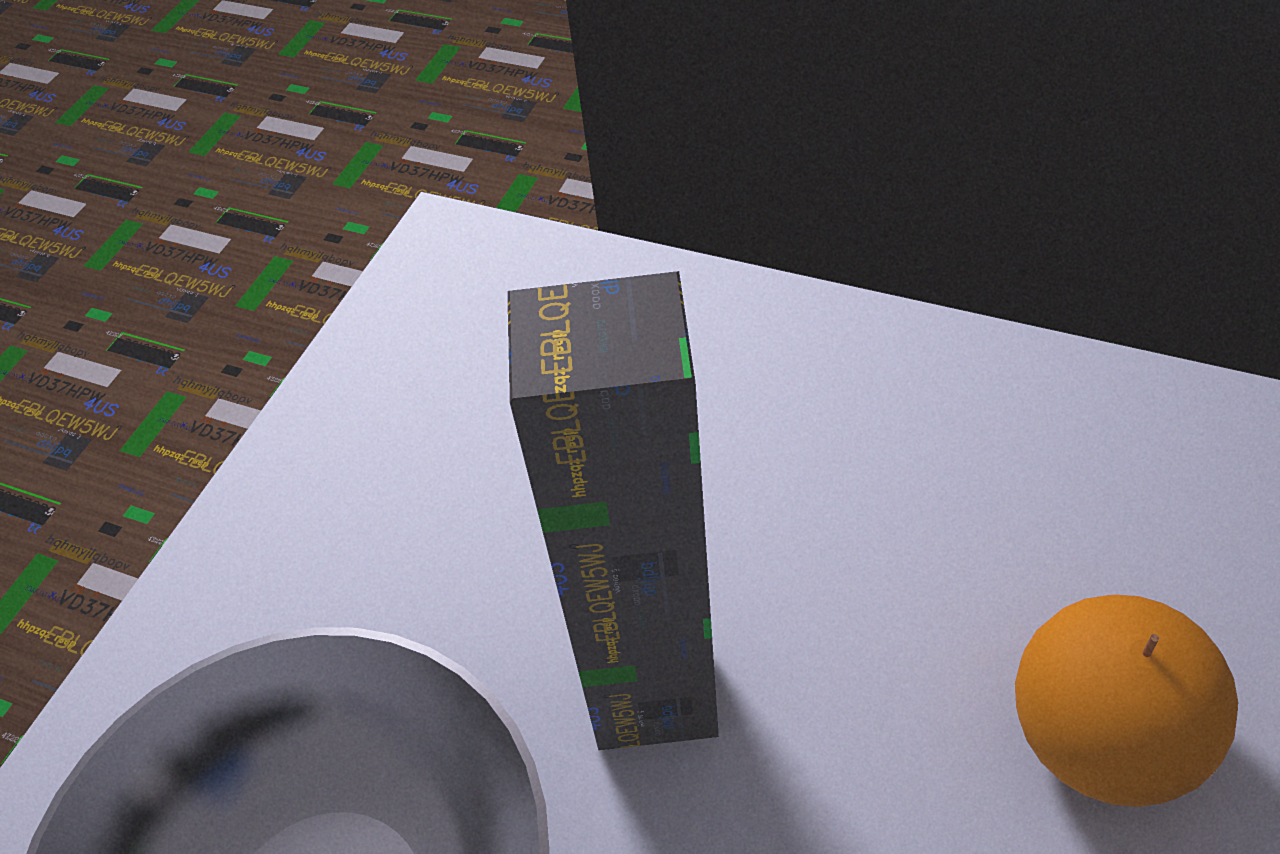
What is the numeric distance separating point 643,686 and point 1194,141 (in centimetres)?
48.3

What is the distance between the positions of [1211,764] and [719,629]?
0.173 m

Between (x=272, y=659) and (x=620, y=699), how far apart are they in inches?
4.83

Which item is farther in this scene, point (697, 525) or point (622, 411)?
point (697, 525)

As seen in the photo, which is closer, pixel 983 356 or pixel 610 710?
pixel 610 710

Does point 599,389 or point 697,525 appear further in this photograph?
point 697,525

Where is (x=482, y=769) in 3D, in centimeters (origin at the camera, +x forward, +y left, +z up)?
(41.1, 5.3, -11.5)

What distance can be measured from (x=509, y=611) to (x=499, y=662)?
0.073ft

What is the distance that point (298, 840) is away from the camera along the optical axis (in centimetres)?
42.5

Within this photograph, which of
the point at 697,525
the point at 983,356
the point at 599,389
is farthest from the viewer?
the point at 983,356

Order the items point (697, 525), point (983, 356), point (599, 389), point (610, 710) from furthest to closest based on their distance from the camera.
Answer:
point (983, 356)
point (610, 710)
point (697, 525)
point (599, 389)

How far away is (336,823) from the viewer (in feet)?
1.402

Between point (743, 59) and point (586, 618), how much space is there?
1.604 feet

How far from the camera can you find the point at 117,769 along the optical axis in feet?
1.335

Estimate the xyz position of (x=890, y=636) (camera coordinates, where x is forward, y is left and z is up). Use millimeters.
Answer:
(460, -94, -79)

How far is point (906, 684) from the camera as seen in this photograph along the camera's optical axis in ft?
1.467

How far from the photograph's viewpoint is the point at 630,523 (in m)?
0.328

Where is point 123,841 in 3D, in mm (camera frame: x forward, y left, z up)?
(406, 172, -138)

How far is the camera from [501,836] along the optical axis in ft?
1.311

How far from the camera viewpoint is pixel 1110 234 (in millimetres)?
751

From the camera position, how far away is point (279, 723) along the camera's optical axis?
0.433 meters

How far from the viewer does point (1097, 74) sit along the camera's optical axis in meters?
0.673

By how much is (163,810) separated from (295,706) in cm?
5.4
